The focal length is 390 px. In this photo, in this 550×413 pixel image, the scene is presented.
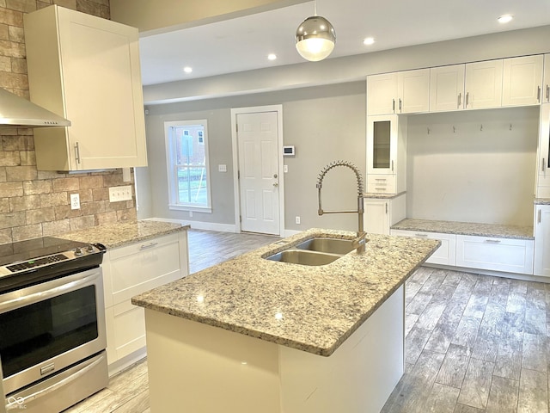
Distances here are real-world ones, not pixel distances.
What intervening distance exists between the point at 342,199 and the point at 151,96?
12.8ft

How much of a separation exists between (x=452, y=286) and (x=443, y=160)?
172cm

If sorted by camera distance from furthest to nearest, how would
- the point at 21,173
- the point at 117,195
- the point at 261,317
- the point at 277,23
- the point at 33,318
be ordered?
the point at 277,23
the point at 117,195
the point at 21,173
the point at 33,318
the point at 261,317

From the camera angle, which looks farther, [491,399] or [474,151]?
[474,151]

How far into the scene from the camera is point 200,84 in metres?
6.50

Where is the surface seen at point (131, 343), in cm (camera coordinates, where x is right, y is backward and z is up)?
(-99, -272, -94)

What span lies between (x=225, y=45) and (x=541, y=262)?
4193 millimetres

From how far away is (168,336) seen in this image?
157 centimetres

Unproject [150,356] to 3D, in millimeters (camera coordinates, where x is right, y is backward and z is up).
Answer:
(-518, -1645, -625)

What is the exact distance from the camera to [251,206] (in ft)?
22.5

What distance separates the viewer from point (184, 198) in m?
7.73

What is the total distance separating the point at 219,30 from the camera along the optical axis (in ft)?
13.1

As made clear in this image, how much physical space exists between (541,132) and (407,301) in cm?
225

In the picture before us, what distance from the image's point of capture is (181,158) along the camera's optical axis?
7.66 m

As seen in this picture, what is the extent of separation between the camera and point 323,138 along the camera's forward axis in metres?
5.98

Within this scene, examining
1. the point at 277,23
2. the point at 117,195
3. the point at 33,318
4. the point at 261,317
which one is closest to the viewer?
the point at 261,317

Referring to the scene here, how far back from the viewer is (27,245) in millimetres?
2445

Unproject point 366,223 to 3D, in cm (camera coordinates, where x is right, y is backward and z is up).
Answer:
(118, -508, -22)

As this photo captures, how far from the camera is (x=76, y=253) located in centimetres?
222

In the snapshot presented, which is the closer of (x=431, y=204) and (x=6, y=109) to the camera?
(x=6, y=109)

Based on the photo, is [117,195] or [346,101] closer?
[117,195]

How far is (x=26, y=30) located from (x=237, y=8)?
1.41 metres

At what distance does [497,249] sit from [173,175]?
5732 millimetres
